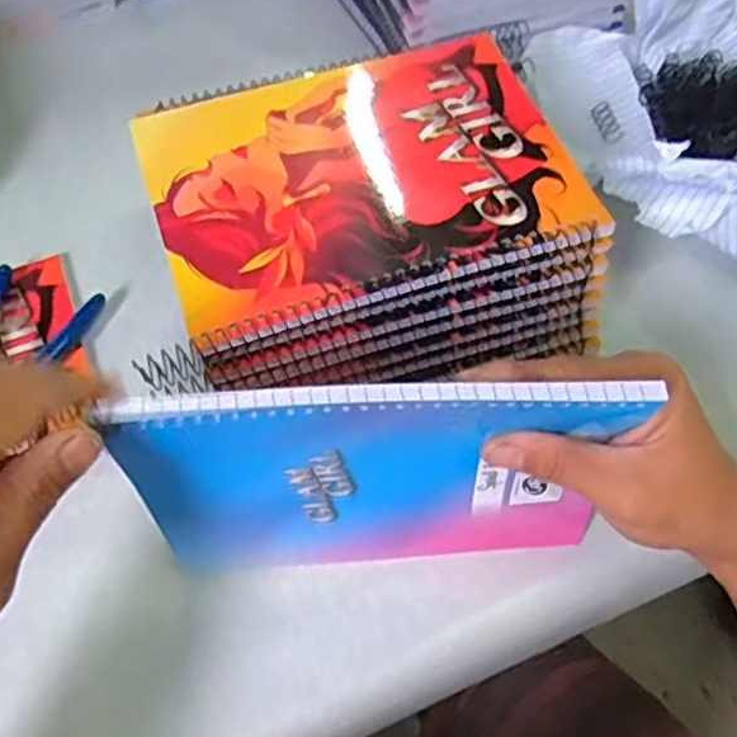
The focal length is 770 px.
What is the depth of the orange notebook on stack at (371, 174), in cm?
37.2
